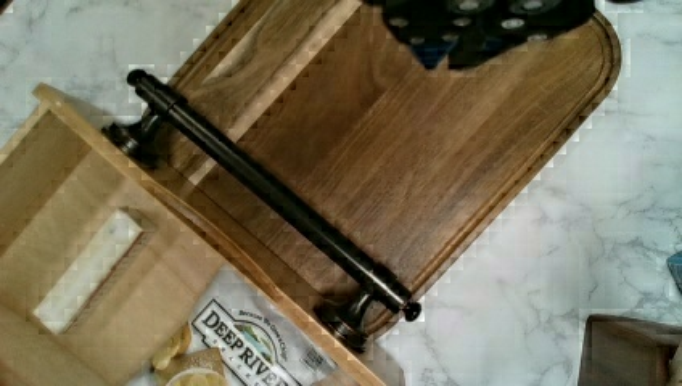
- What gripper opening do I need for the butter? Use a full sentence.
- The breadth of the butter is about 30 millimetres.
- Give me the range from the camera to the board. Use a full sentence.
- From the lens, the board is about 452 millimetres away.
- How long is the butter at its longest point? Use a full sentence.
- At full length, the butter measures close to 119 millimetres.
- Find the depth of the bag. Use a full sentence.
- The depth of the bag is 412 millimetres.
